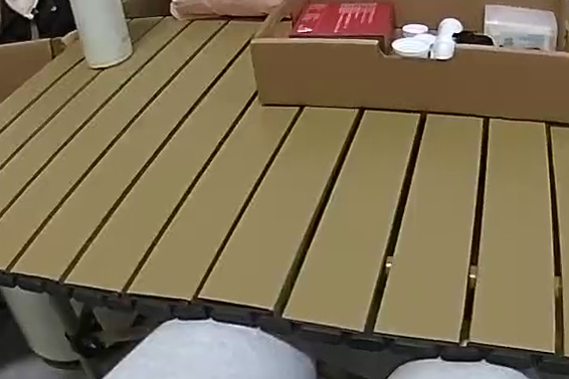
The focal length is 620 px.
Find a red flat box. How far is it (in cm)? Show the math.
Position in the image: (344, 20)
Edge pixels: (294, 20), (393, 20)
Apparent size = 393 - 294 = 99 px
Actual size: about 10.7 cm
Depth = focal length * actual size / apparent size = 620 * 10.7 / 99 = 67.0 cm
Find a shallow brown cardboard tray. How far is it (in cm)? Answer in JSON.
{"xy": [420, 77], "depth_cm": 52.0}
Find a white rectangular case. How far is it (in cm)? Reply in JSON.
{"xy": [521, 26], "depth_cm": 60.0}
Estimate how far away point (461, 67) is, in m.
0.505
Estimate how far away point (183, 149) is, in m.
0.535
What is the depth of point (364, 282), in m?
0.398
